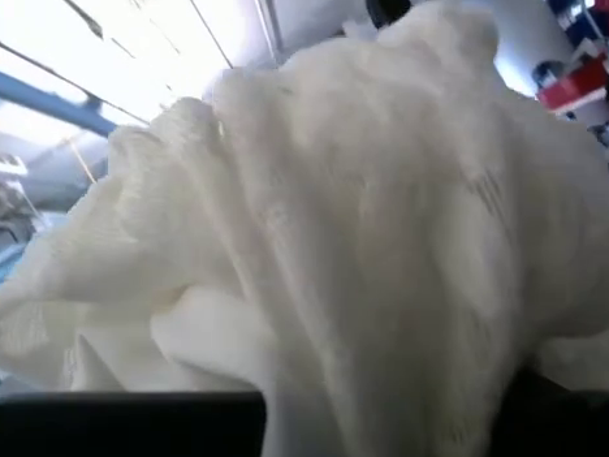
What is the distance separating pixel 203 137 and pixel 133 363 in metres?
0.043

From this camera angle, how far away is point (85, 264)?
7.9cm

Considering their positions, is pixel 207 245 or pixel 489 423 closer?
pixel 489 423

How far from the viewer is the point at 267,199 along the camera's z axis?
66 mm

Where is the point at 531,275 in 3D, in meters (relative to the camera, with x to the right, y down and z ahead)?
(0.038, 0.008, 0.069)

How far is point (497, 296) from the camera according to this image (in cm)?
6.2

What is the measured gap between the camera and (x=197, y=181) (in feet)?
0.228

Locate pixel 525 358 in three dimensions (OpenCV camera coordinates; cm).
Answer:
(3.6, 2.1, 6.8)

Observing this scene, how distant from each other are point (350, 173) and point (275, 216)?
14mm

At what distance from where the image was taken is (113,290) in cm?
7.9

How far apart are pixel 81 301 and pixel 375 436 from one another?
5.9cm

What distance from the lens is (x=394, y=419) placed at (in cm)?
6.3

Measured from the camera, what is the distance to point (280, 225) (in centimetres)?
6.5

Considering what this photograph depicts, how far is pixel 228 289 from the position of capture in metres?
0.070

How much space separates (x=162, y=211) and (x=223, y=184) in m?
0.012

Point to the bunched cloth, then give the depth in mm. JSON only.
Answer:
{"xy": [394, 375], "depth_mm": 64}

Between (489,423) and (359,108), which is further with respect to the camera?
(359,108)
